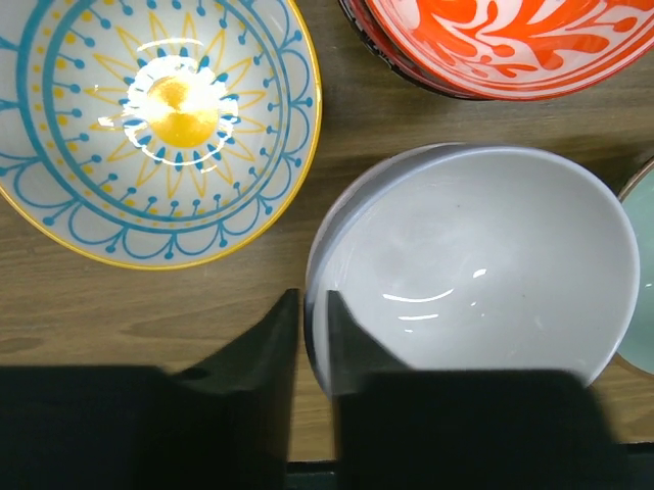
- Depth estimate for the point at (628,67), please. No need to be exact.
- around 20cm
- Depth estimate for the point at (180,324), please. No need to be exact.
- around 24cm
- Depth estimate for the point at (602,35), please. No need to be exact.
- around 13cm
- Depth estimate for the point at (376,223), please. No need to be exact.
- around 16cm
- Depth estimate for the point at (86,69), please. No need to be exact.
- around 16cm
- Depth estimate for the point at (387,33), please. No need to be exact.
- around 11cm
